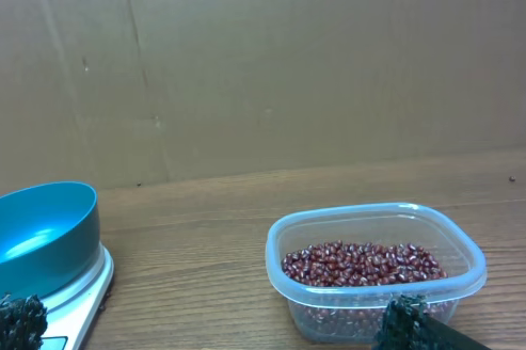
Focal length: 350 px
Does dragging the white scale at [72, 304] rightward take it away from the middle of the image? -> No.
Suppose a fan blew on the white scale at [72, 304] from the side that faces away from the centre of the picture. Which way would it get pushed, right or left? -> Right.
